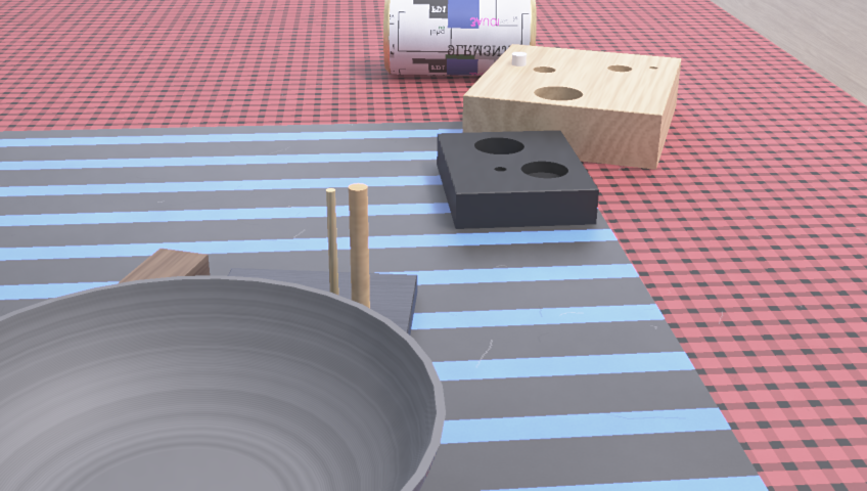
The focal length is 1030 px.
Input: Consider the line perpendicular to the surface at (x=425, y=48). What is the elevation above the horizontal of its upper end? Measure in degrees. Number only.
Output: 6
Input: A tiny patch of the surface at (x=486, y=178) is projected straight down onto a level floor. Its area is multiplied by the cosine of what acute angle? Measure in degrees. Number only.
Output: 0
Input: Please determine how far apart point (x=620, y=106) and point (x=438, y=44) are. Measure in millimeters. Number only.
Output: 209
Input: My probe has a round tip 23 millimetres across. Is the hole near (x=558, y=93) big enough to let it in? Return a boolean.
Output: True
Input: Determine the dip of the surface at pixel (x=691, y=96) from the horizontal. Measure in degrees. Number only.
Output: 0
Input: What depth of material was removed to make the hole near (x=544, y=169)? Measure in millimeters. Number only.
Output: 7
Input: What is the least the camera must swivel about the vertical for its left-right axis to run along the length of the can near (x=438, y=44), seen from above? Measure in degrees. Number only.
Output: 2
